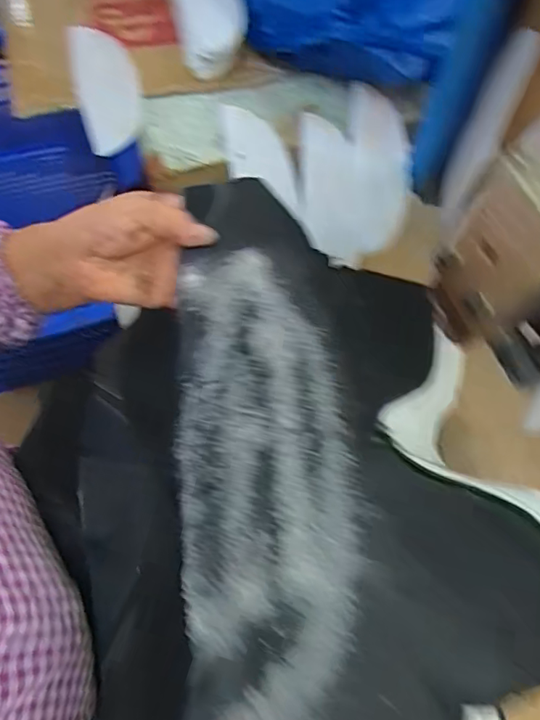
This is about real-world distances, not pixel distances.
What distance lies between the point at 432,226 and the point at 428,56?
17.5 cm

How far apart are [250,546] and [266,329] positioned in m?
0.124

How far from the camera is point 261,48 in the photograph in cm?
67.4

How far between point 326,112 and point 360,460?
0.501 meters

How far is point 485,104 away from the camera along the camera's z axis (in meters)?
0.594

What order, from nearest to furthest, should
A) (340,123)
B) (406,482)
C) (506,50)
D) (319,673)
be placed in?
(319,673)
(406,482)
(506,50)
(340,123)

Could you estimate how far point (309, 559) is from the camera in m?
0.261

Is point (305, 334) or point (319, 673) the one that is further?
point (305, 334)

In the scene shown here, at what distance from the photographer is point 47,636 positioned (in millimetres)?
296

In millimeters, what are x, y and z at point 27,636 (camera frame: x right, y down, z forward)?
(-123, 139, 284)

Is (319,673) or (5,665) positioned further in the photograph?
(5,665)

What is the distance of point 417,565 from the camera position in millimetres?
261

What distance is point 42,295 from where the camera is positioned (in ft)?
1.309

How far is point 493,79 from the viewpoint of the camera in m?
0.565

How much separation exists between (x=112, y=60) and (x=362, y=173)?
336 mm

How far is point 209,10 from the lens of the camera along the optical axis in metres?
0.671

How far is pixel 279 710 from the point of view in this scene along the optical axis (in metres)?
0.212

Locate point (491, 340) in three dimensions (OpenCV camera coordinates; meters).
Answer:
(0.089, -0.008, 0.225)

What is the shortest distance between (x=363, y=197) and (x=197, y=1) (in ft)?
1.031

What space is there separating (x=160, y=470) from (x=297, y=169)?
41.3 centimetres

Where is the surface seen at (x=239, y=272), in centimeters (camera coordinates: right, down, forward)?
(-1.9, -5.5, 35.2)

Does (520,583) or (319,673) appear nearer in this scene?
(319,673)

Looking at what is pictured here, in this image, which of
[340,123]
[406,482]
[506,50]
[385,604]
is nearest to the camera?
[385,604]
